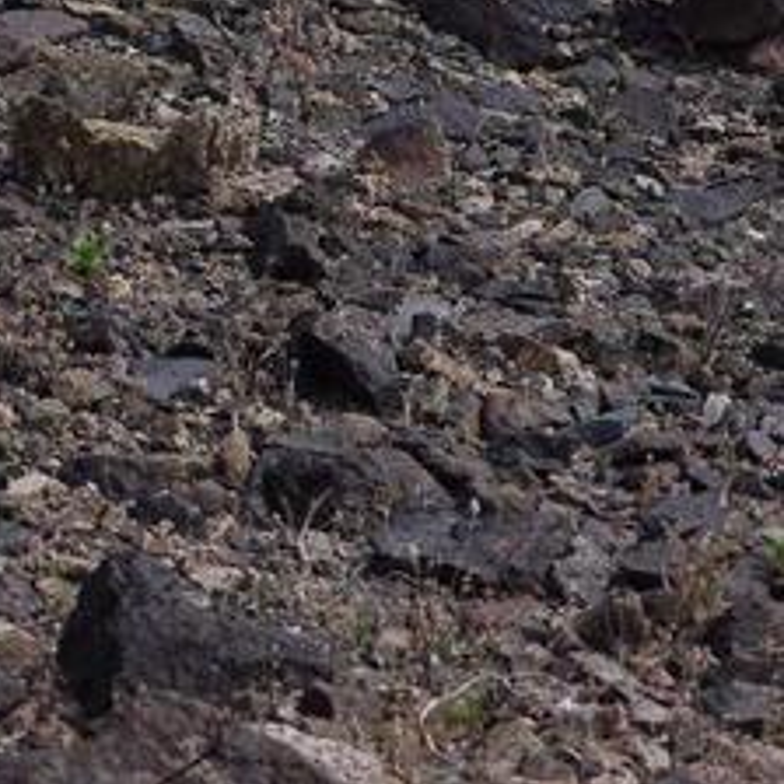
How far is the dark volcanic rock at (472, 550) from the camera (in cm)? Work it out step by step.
Opposite edges: (371, 548), (570, 548)
Actual size ~ 31.8 cm
Size in pixels = 570 - 371 = 199 px
Focal length ~ 3440 px
Depth = focal length * actual size / size in pixels = 3440 * 31.8 / 199 = 549.7 cm
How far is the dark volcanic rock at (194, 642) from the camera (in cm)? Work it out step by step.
Opposite edges: (59, 669), (320, 645)
Actual size ~ 37.5 cm
Size in pixels = sqrt((320 - 59)**2 + (669 - 645)**2) = 262 px
Depth = focal length * actual size / size in pixels = 3440 * 37.5 / 262 = 492.4 cm
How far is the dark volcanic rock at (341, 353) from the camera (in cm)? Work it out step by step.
Opposite edges: (294, 358), (398, 359)
Actual size ~ 18.1 cm
Size in pixels = sqrt((398 - 294)**2 + (359 - 358)**2) = 104 px
Depth = focal length * actual size / size in pixels = 3440 * 18.1 / 104 = 598.7 cm
